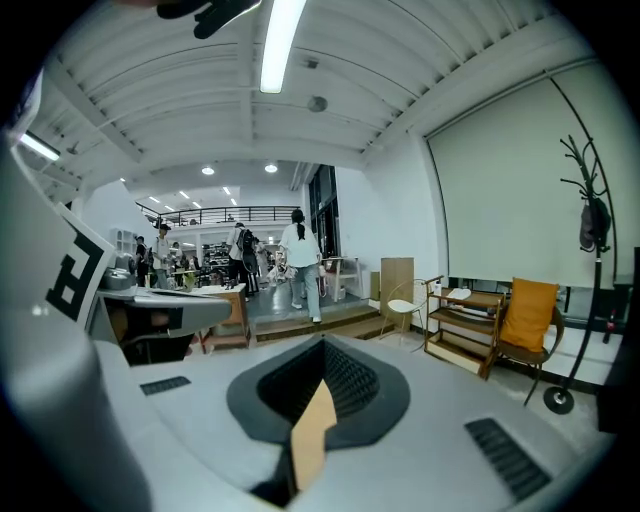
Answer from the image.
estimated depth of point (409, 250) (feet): 6
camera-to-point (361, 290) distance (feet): 9
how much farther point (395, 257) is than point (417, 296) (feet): 1
